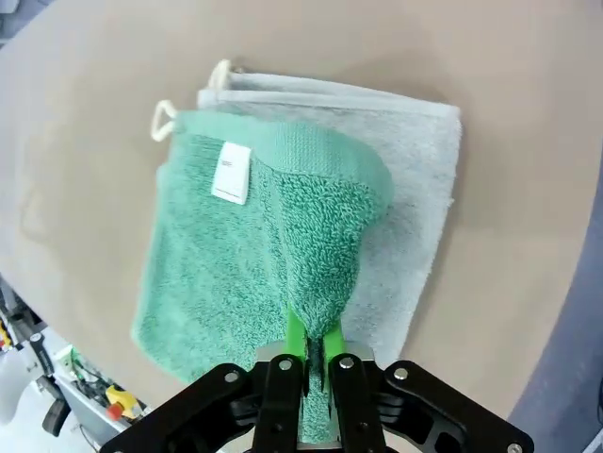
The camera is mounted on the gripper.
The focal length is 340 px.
From the camera, how far is the off-white towel at x=415, y=188?
A) 4.1 centimetres
B) 35.2 centimetres
C) 17.2 centimetres
D) 8.4 centimetres
C
What's the range from the camera to the point at x=404, y=323?
A) 19.8 centimetres
B) 11.6 centimetres
C) 57.1 centimetres
D) 33.6 centimetres
A
the point at x=132, y=188 further than 50 centimetres from cam
A) Yes
B) No
B
